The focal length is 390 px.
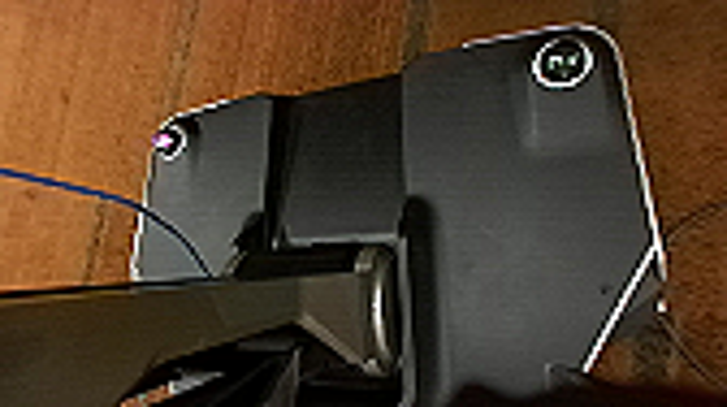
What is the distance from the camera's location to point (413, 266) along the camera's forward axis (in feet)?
1.26

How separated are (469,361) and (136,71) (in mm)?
1063

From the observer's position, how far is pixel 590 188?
37.3 centimetres

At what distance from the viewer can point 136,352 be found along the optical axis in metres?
0.15

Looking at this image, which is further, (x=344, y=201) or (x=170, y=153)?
(x=170, y=153)

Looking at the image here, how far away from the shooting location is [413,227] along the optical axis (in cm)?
41.6

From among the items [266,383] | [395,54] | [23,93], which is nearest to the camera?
[266,383]

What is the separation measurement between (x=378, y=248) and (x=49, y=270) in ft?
3.63

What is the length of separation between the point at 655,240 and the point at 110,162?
1128 millimetres

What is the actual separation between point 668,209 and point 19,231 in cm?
152.3

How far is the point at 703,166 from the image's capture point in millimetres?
580

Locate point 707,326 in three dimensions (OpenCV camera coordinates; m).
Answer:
(0.493, 0.177, 0.556)

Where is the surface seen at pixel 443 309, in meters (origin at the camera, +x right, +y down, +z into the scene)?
(0.079, 0.104, 0.380)

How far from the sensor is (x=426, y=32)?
75.2 centimetres

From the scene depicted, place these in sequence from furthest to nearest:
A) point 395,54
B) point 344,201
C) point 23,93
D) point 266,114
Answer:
point 23,93 > point 395,54 > point 266,114 > point 344,201

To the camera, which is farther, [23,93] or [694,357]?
[23,93]

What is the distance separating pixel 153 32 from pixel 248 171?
736mm

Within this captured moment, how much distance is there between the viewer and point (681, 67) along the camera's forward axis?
1.981ft

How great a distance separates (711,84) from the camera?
0.59 m

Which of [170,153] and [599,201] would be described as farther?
[170,153]

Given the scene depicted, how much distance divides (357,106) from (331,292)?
12.52 inches

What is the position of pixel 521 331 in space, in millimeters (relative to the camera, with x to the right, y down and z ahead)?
(148, 120, 365)

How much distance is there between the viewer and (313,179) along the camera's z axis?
0.52 metres
